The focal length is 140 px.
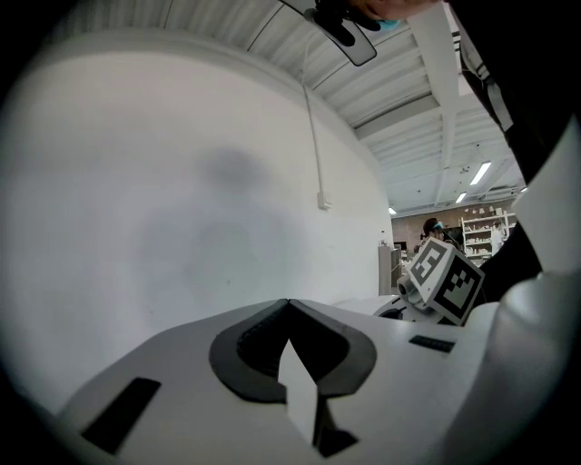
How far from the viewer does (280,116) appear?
0.622 m

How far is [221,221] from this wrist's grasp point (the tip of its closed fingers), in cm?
38.4

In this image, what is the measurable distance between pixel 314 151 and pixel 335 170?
0.738 feet

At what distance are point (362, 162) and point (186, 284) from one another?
1.827 meters

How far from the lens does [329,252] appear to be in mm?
740

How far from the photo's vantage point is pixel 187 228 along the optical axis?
1.122ft

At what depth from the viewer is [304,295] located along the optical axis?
0.592m

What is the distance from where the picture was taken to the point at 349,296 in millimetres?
852

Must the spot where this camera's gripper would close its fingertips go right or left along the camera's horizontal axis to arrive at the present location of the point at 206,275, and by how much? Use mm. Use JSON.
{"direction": "left", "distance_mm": 256}

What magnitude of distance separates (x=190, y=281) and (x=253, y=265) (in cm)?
20.9

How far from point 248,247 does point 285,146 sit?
52.2 centimetres

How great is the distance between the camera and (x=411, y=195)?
3.473 m

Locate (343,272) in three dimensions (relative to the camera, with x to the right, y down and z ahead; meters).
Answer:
(0.343, 0.260, 0.821)

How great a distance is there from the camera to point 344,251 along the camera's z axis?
2.787 feet

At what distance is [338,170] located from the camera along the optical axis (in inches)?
36.74

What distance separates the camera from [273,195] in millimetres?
545

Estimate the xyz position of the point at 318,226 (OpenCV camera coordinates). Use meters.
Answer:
(0.148, -0.029, 0.702)

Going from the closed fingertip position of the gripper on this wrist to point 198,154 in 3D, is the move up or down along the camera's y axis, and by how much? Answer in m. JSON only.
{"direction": "up", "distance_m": 0.311}

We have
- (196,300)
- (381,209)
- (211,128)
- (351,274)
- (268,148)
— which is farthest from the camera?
(381,209)

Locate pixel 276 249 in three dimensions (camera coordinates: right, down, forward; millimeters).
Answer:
(-52, 67, 527)

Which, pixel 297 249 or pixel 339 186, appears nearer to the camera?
pixel 297 249

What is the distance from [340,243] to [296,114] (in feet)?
2.878

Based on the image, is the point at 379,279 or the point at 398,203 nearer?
the point at 379,279

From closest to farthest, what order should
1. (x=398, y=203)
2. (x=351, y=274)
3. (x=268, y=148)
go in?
(x=268, y=148) → (x=351, y=274) → (x=398, y=203)

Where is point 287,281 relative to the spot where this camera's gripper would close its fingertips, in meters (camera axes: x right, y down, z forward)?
(-0.018, 0.148, 0.433)

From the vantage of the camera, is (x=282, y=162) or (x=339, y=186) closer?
(x=282, y=162)

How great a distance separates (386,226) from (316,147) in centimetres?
156.2
